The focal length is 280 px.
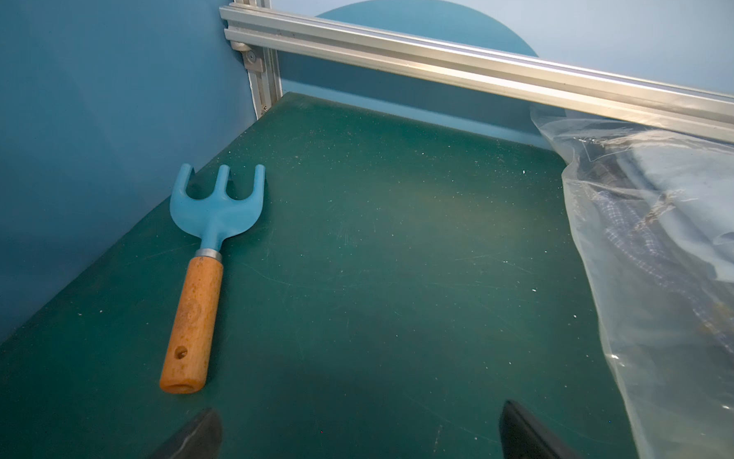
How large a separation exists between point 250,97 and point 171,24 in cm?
12.8

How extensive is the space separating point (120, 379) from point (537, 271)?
0.291 m

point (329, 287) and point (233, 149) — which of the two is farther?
point (233, 149)

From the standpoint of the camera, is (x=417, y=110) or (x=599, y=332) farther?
(x=417, y=110)

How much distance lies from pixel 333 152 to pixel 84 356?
0.798ft

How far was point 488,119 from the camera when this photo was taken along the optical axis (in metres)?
0.361

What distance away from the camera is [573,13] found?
0.971 feet

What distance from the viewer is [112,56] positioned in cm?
24.8

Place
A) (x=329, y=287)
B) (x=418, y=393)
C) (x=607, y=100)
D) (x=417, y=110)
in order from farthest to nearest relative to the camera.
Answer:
(x=417, y=110), (x=607, y=100), (x=329, y=287), (x=418, y=393)

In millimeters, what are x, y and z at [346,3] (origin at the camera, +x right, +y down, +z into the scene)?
(-26, -256, 339)

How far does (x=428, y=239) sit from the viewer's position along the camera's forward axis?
23.8 cm

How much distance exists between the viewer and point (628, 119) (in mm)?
284

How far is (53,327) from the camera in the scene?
0.163m

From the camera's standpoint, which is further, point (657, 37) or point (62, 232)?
point (657, 37)

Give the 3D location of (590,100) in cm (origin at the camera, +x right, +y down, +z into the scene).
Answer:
(22.2, -12.0, 28.4)

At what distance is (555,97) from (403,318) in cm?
26.7

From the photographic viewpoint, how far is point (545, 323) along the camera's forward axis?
0.200 meters

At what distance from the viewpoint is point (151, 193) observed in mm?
304

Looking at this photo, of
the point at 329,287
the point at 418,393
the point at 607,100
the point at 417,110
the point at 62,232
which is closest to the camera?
the point at 418,393

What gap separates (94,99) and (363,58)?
26.0 centimetres

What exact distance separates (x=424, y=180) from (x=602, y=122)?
0.727 ft

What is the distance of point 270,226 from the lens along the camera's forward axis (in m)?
0.227

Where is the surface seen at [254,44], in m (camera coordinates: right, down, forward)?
(-0.140, -0.214, 0.343)
